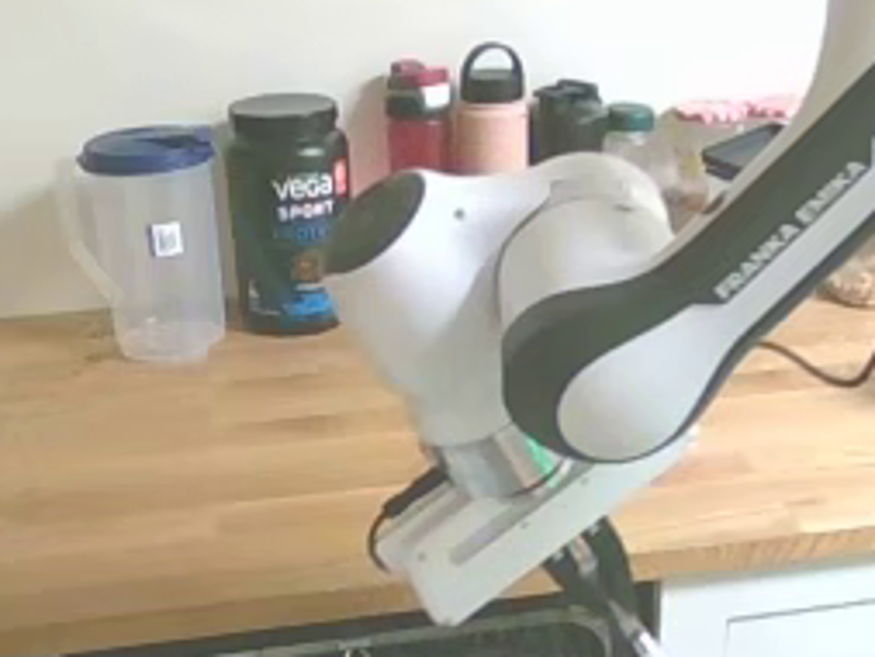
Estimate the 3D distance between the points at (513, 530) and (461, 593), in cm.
5.0
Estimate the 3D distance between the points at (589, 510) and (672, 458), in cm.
6.1
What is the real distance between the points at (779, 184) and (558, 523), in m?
0.30
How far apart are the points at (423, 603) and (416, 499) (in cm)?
6.7
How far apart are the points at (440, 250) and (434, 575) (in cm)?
21.3
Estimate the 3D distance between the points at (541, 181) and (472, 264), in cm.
5.7
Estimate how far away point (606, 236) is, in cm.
66.2
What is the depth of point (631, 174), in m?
0.71
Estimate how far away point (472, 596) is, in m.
0.83
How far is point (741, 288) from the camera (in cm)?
60.7
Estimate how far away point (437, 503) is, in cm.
80.5
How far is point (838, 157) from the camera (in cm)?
57.7
